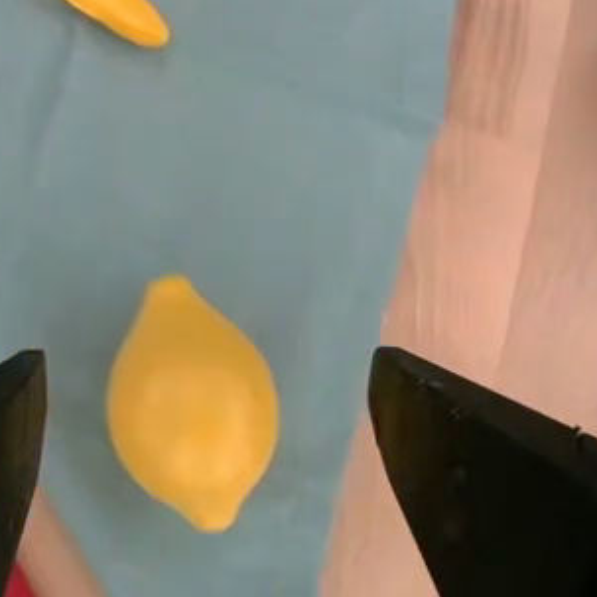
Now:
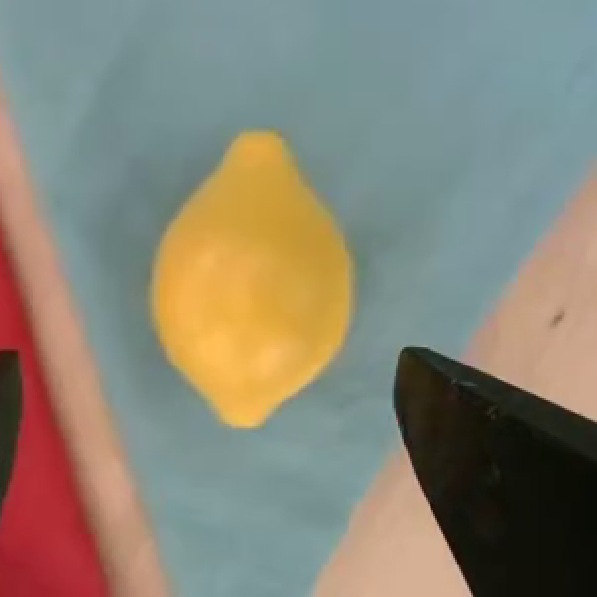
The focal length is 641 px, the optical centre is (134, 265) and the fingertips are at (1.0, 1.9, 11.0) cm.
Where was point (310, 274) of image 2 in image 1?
[241, 377]
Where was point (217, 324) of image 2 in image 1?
[178, 438]
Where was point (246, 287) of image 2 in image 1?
[194, 398]
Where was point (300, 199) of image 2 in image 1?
[215, 320]
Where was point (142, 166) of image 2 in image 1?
[67, 324]
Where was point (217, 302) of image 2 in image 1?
[173, 418]
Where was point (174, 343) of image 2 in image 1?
[142, 469]
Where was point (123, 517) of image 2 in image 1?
out of view
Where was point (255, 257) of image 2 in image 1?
[194, 371]
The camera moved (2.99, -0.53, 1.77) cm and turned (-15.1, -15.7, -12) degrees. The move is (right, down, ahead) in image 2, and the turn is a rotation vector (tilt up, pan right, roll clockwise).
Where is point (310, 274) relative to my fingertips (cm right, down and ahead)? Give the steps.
In image 1: (241, 377)
Lens distortion: small
Without the rotation = (241, 377) rotated by (15.1, 15.7, 12) degrees = (421, 250)
Shift in x = 421 - 310 = 111 px
Pixels from centre = 421 - 134 = 287 px
Depth = (focal length * move right - pixels from centre * move ahead) / shift = (641 * 2.99 - 287 * 1.77) / 111 = (1916.59 - 507.99) / 111 = 1408.6 / 111 = 12.7 cm
Right of the camera = (x - centre x) * depth / focal length = (310 - 134) * 12.7 / 641 = 3.5 cm
Down from the camera = (y - centre y) * depth / focal length = (274 - 265) * 12.7 / 641 = 0.2 cm
Offset = (right, down, depth) - fingertips = (3.5, 0.2, 12.7) - (1.0, 1.9, 11.0) = (2.5, -1.7, 1.7) cm
Between the fingers? no
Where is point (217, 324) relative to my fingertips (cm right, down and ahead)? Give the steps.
In image 1: (178, 438)
Lens distortion: small
Without the rotation = (178, 438) rotated by (15.1, 15.7, 12) degrees = (336, 294)
Shift in x = 336 - 217 = 119 px
Pixels from centre = 336 - 134 = 202 px
Depth = (focal length * move right - pixels from centre * move ahead) / shift = (641 * 2.99 - 202 * 1.77) / 119 = (1916.59 - 357.54) / 119 = 1559.05 / 119 = 13.1 cm
Right of the camera = (x - centre x) * depth / focal length = (217 - 134) * 13.1 / 641 = 1.7 cm
Down from the camera = (y - centre y) * depth / focal length = (324 - 265) * 13.1 / 641 = 1.2 cm
Offset = (right, down, depth) - fingertips = (1.7, 1.2, 13.1) - (1.0, 1.9, 11.0) = (0.7, -0.7, 2.1) cm
Between the fingers? no
